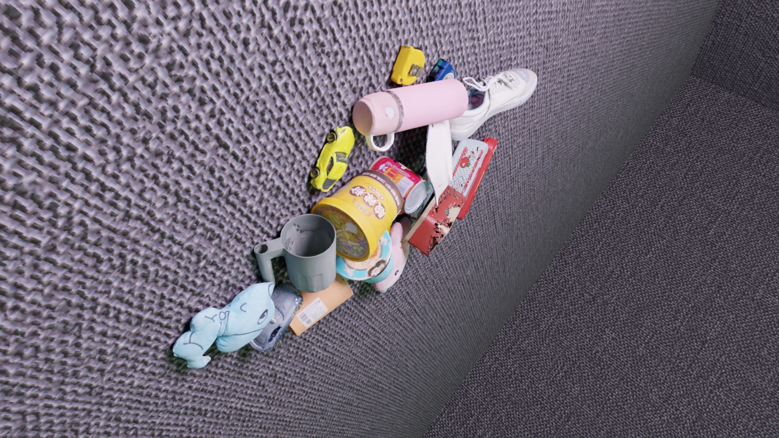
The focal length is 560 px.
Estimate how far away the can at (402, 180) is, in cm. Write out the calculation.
Edge pixels: (379, 157), (419, 208)
Actual size parallel to the image plane: about 11.2 cm
Apparent size = sqrt((419 - 379)^2 + (208 - 157)^2) = 65 px
Depth = focal length * actual size / apparent size = 560 * 11.2 / 65 = 96.5 cm
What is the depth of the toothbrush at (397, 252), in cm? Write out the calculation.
Edge pixels: (404, 217), (384, 292)
Actual size parallel to the image plane: about 17.3 cm
Apparent size = sqrt((404 - 384)^2 + (292 - 217)^2) = 78 px
Depth = focal length * actual size / apparent size = 560 * 17.3 / 78 = 124.2 cm
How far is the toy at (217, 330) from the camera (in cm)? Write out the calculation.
Edge pixels: (173, 354), (273, 302)
Actual size parallel to the image plane: about 17.0 cm
Apparent size = sqrt((273 - 173)^2 + (354 - 302)^2) = 113 px
Depth = focal length * actual size / apparent size = 560 * 17.0 / 113 = 84.2 cm
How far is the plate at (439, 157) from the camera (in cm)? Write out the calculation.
Edge pixels: (435, 122), (437, 204)
Actual size parallel to the image plane: about 14.5 cm
Apparent size = sqrt((437 - 435)^2 + (204 - 122)^2) = 82 px
Depth = focal length * actual size / apparent size = 560 * 14.5 / 82 = 99.0 cm
